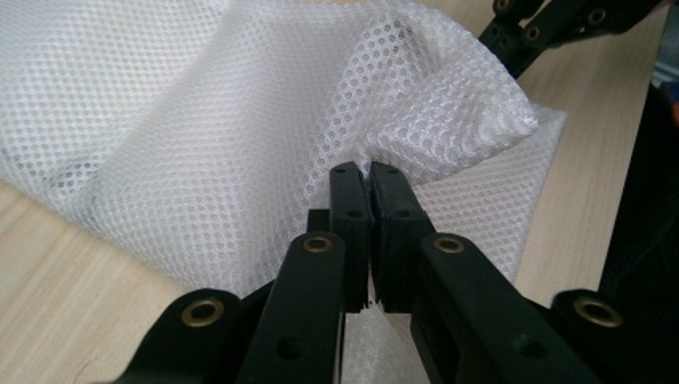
| the rumpled peak seen at (433, 104) depth (from camera) | 12.2cm. |
| distance from camera to pixel (415, 63) | 13.4cm. |
| closer to viewer pixel (120, 357) vs pixel (497, 159) | Pixel (120, 357). |
| range to pixel (657, 200) | 17.8cm. |
| less depth (pixel (333, 268) vs pixel (50, 160)) | Pixel (333, 268). |
| depth of pixel (314, 298) | 6.0cm. |
